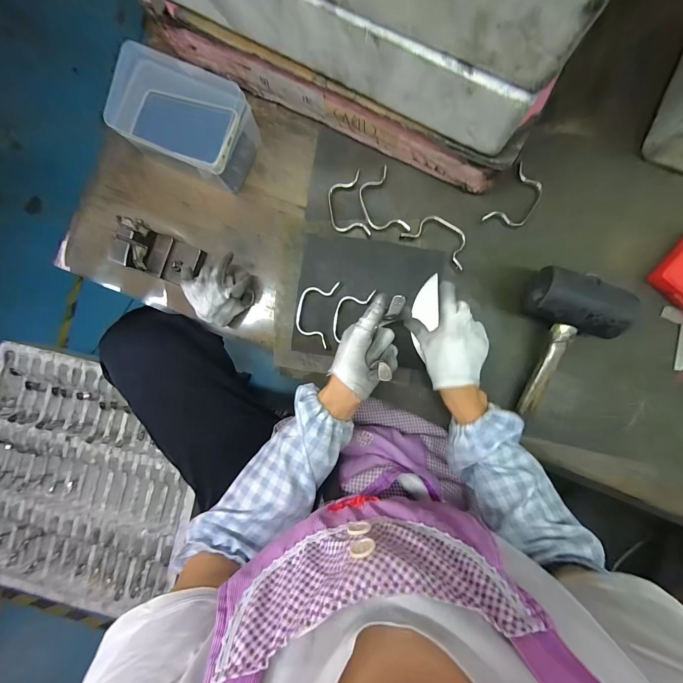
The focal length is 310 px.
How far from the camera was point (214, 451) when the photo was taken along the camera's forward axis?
0.446 metres

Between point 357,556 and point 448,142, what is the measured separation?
44.5 cm

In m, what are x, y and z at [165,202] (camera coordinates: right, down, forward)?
(-0.281, -0.221, 0.497)

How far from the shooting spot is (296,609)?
0.208 meters

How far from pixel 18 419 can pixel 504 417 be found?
1.061 meters

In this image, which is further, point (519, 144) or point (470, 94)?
point (519, 144)

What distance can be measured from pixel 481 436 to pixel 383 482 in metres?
0.133

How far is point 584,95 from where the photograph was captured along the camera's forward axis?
18.32 inches

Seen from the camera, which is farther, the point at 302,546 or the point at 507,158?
the point at 507,158

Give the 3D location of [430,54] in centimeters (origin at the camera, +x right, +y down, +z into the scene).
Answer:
(8.6, -27.7, 30.1)

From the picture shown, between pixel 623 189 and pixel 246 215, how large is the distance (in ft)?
1.838

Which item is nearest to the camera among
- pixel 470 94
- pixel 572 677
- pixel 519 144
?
pixel 572 677

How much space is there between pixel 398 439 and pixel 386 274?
0.254 metres

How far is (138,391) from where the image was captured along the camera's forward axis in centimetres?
42.4

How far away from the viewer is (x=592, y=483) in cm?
46.9

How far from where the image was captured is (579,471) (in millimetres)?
466

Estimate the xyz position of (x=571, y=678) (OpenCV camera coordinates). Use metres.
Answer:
(0.125, 0.182, 0.169)

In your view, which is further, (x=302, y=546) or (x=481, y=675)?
(x=302, y=546)

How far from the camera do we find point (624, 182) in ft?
1.487

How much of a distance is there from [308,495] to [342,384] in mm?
132

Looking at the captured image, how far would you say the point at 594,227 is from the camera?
0.457m

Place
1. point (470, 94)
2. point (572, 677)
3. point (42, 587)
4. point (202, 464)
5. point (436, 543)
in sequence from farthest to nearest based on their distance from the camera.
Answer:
1. point (42, 587)
2. point (202, 464)
3. point (470, 94)
4. point (436, 543)
5. point (572, 677)

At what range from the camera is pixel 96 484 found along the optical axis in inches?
29.66
